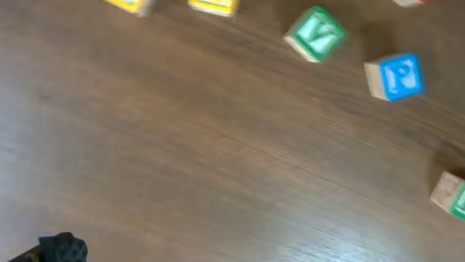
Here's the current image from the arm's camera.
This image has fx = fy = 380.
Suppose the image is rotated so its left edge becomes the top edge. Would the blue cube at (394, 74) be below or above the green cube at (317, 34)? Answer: Below
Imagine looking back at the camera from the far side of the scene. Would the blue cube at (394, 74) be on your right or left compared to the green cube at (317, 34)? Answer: Left
